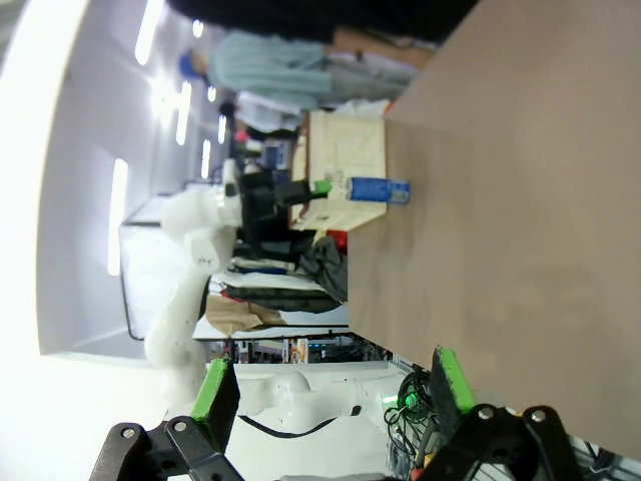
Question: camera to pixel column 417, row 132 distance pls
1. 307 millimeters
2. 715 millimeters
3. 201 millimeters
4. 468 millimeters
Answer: 2. 715 millimeters

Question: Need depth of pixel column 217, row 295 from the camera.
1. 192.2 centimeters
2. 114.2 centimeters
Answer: 1. 192.2 centimeters

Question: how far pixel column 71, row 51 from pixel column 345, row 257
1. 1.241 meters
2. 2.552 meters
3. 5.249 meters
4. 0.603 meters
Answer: 2. 2.552 meters

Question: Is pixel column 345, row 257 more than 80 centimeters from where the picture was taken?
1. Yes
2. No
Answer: 1. Yes

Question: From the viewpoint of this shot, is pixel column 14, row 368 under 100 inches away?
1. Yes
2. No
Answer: 1. Yes

